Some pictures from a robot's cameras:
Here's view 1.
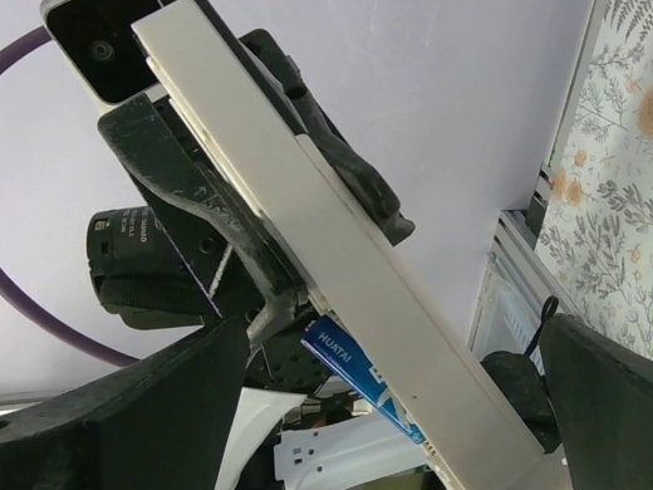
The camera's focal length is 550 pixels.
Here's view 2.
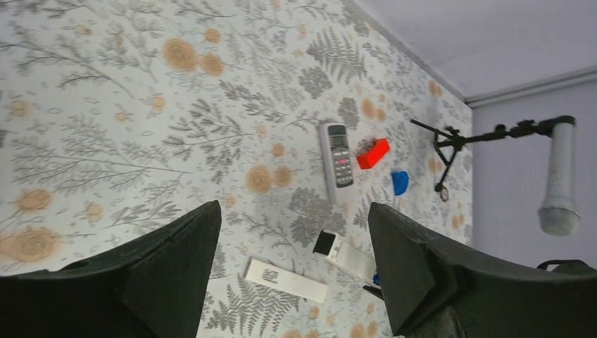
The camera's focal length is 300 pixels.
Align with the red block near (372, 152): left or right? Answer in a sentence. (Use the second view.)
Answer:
The side of the gripper that the red block near (372, 152) is on is the right.
